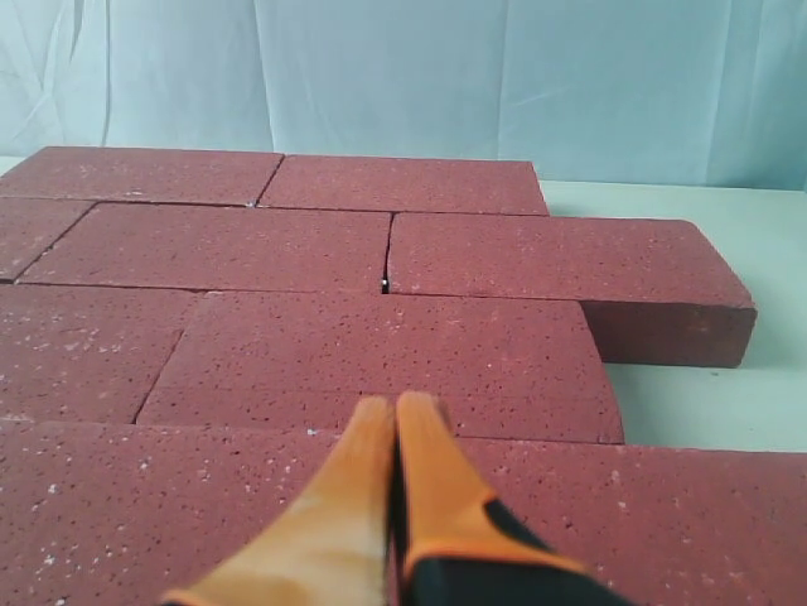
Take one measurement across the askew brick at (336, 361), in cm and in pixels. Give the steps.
Real size ≈ 23.4 cm
Endpoints: (173, 355), (604, 373)
Apparent size = √((604 - 173)² + (373 - 355)²) = 431 px
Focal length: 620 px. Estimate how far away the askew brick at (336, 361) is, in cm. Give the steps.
Distance from the camera = focal length × real size / apparent size = 620 × 23.4 / 431 = 33.7 cm
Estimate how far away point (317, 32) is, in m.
0.641
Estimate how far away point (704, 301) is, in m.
0.389
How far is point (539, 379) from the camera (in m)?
0.329
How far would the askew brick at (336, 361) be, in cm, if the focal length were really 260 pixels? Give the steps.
Distance from the camera = focal length × real size / apparent size = 260 × 23.4 / 431 = 14.1 cm
